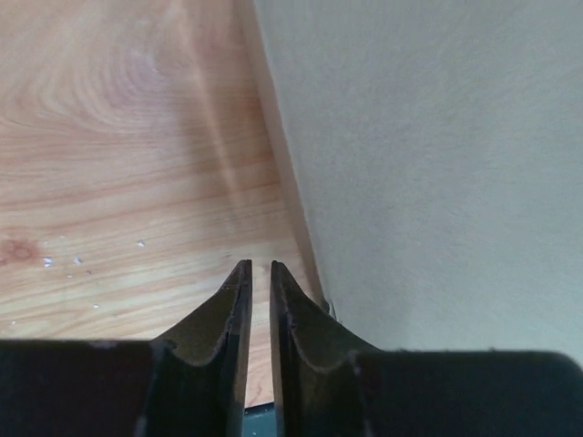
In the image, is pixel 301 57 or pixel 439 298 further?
pixel 439 298

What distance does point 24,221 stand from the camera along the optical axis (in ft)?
0.472

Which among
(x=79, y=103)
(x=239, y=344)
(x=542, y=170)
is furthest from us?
(x=542, y=170)

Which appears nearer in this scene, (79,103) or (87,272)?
(79,103)

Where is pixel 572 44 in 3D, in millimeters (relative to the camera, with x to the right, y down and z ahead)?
(96, -60, 141)

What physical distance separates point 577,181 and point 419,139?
61mm

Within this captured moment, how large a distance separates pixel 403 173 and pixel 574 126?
0.202ft

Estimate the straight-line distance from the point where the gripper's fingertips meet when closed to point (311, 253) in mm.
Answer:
26

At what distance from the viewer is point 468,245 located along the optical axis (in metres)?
0.162

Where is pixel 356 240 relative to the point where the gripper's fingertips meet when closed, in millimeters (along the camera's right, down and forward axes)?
(38, -10, 15)

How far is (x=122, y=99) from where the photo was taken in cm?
13.1

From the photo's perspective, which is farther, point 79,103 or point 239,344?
point 79,103

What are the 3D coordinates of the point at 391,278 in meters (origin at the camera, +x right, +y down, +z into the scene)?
(0.041, 0.025, 0.168)

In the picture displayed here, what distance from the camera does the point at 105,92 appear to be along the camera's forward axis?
130 millimetres

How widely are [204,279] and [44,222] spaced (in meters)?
0.067

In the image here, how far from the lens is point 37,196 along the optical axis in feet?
0.462

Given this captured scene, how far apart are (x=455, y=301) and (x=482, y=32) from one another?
103mm

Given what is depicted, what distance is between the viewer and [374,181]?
0.156 m

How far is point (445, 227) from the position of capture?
162 millimetres

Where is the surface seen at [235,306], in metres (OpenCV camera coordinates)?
(-0.014, 0.022, 0.097)

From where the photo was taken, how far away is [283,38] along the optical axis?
5.18 inches

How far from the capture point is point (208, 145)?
0.467ft

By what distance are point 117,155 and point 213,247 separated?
0.051 m

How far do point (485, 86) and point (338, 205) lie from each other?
0.220 ft

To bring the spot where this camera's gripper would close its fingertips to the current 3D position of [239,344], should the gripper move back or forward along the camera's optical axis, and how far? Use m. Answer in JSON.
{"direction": "back", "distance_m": 0.071}

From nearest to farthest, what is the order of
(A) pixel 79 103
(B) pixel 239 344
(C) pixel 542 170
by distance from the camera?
1. (B) pixel 239 344
2. (A) pixel 79 103
3. (C) pixel 542 170

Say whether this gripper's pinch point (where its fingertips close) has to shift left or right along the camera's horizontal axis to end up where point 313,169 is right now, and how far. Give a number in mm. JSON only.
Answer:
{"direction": "right", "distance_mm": 20}
